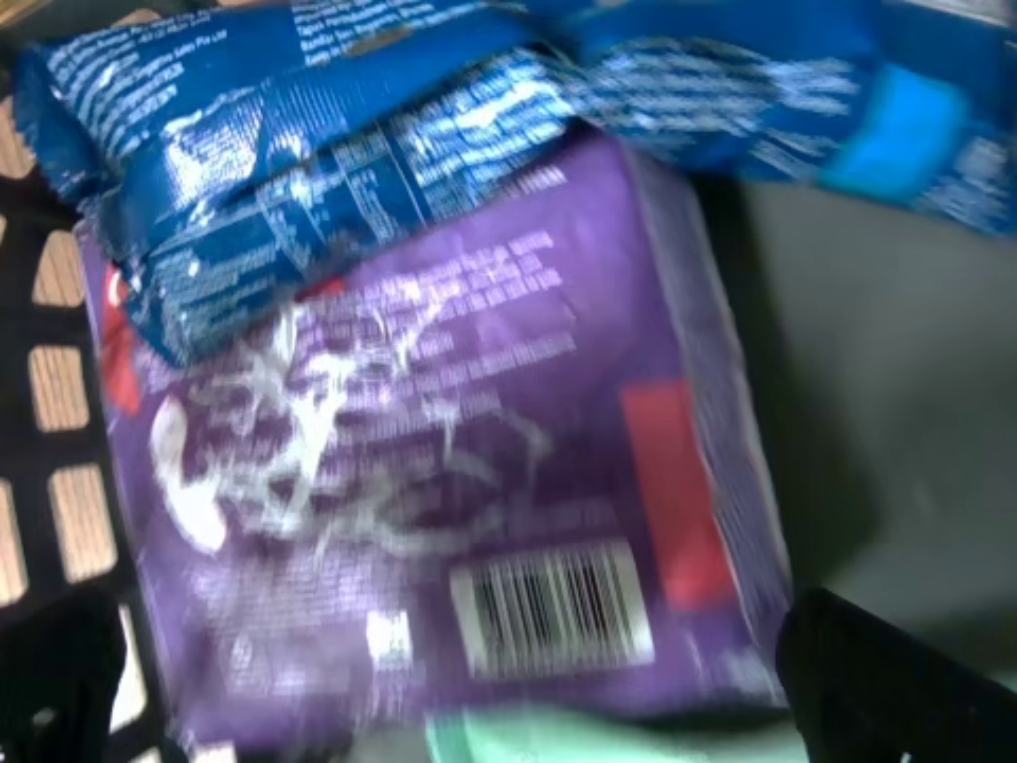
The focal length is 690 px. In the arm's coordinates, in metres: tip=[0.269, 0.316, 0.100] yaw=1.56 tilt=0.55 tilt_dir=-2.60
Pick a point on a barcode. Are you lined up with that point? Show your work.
Barcode: pixel (551, 613)
Going straight down, the gripper lands at: (485, 578)
Gap right in the image ~ 0.012 m
Gap up in the image ~ -0.005 m
Image right, in the arm's axes = (cos(yaw), sin(yaw)) = (cos(1.56), sin(1.56)) = (0.011, 1.000)
Image up, in the arm's axes = (-sin(yaw), cos(yaw)) = (-1.000, 0.011)
Move = gap right * image right + gap up * image up = 0.012 * (0.011, 1.000) + (-0.005) * (-1.000, 0.011) = (0.005, 0.012) m
New position = tip + move = (0.269, 0.316) + (0.005, 0.012) = (0.274, 0.328) m
Length of the move = sqrt(0.005**2 + 0.012**2) = 0.013 m
Lined up (within 0.02 m)? 0.013 < 0.02, so yes
